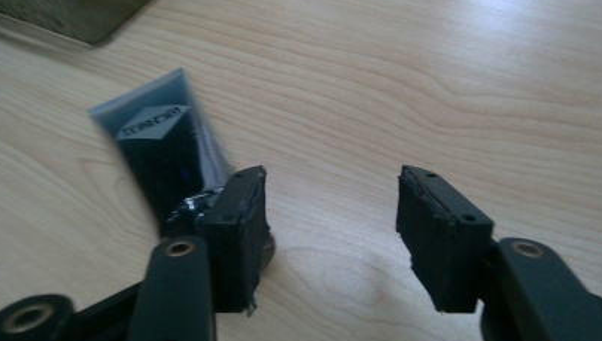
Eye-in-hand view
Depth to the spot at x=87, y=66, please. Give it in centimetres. 22.8 cm
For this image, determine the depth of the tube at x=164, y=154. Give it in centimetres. 15.2 cm
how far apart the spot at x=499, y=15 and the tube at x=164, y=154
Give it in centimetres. 22.1 cm
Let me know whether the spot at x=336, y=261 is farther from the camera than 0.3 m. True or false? false
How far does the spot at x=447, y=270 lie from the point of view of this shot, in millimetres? 72 mm
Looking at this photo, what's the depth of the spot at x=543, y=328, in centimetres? 4.8 cm
